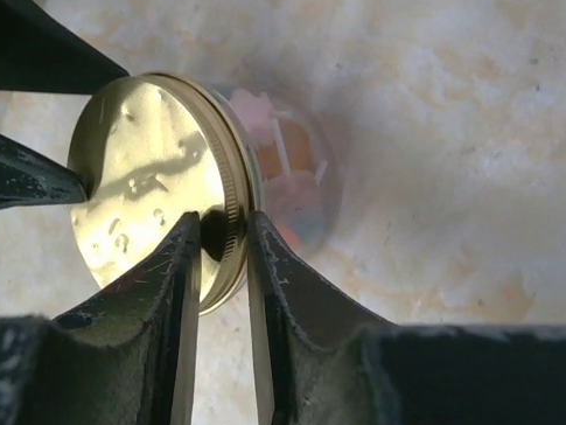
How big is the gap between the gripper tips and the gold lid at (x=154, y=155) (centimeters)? 3.2 cm
